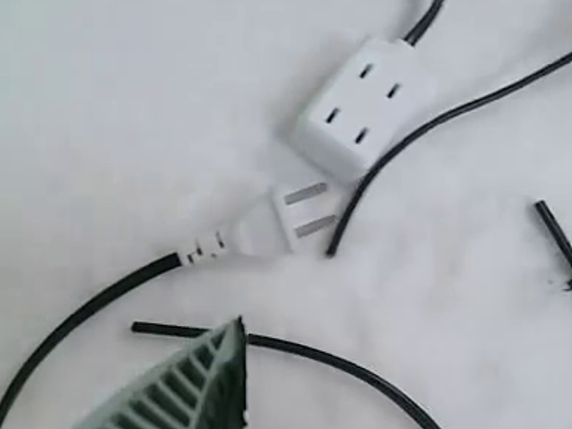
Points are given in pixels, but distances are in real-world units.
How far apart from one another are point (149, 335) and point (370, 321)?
74 millimetres

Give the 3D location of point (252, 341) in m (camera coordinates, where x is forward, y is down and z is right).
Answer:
(0.222, 0.042, -0.011)

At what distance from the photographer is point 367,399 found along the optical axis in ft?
0.729

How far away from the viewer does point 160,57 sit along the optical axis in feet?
0.821

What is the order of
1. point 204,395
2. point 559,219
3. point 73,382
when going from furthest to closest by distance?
point 559,219 → point 73,382 → point 204,395

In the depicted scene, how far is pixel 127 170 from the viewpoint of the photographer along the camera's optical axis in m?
0.232

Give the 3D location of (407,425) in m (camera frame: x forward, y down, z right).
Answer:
(0.221, 0.070, 0.040)

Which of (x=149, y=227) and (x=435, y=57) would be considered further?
(x=435, y=57)

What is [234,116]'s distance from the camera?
0.246 metres

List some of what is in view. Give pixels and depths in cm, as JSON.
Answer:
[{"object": "loose white plug", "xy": [289, 221], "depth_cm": 23.2}, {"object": "white outlet socket", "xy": [358, 107], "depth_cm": 24.2}]

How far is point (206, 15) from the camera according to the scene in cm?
25.9

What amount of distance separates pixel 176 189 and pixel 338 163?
0.193 feet

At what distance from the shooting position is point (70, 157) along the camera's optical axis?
0.231 meters

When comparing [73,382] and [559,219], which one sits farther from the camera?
[559,219]

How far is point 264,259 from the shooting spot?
0.754ft

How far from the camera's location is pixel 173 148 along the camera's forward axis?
0.237 metres

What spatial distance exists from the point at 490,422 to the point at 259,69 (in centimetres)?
15.0
